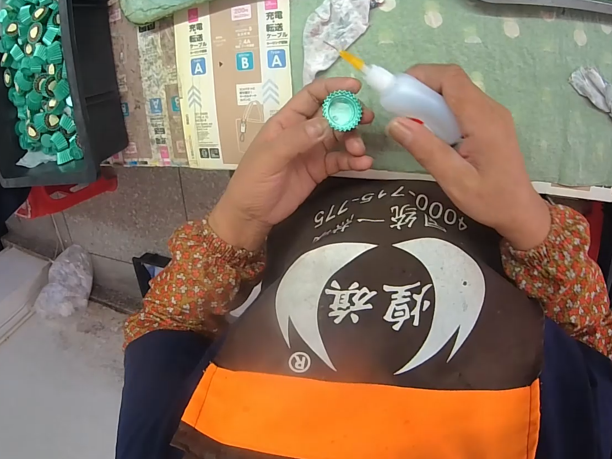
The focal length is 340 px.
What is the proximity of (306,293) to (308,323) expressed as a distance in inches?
1.01

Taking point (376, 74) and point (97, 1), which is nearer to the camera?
point (376, 74)

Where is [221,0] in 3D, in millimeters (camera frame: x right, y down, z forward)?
(-89, -246, 299)

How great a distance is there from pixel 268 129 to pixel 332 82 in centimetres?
6.8

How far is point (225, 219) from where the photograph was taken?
311 millimetres

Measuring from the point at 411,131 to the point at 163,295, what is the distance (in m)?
0.299

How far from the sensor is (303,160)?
0.315 meters

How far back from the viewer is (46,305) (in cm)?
152.0

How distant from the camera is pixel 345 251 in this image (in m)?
0.281

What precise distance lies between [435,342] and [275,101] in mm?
274

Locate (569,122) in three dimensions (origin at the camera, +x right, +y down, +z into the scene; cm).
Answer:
(27.8, -10.2, 26.1)

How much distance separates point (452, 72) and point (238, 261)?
258 millimetres

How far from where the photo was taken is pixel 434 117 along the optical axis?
0.209 meters

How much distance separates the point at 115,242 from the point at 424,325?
1.823 m

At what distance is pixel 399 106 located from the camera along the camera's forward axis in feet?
0.683

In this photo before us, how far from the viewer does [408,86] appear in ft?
0.658

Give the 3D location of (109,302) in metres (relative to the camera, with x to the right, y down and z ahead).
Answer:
(-1.208, 0.480, 1.821)

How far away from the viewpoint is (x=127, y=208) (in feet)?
4.978

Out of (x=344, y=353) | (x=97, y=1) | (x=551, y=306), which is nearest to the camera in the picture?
(x=344, y=353)

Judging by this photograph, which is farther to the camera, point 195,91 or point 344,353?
point 195,91

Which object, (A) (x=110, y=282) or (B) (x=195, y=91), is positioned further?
(A) (x=110, y=282)

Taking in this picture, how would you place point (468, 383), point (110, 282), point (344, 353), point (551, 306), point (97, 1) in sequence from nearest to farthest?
point (468, 383) → point (344, 353) → point (551, 306) → point (97, 1) → point (110, 282)

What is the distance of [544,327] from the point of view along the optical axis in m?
0.206
